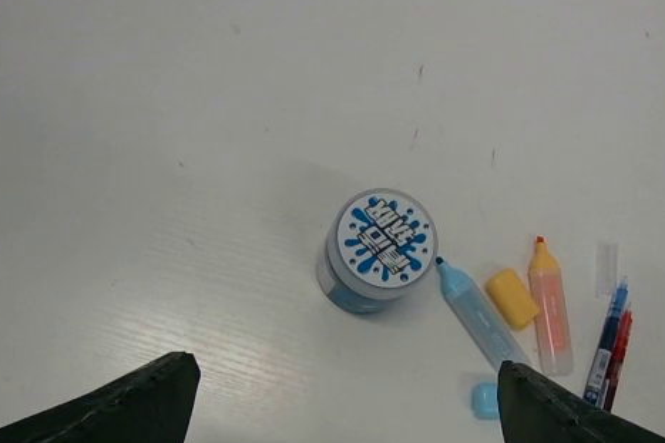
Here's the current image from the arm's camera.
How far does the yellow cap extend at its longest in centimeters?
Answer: 4.1 centimetres.
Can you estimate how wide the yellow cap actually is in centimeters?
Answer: 2.6 centimetres.
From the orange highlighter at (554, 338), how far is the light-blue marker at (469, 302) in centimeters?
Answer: 6.9 centimetres.
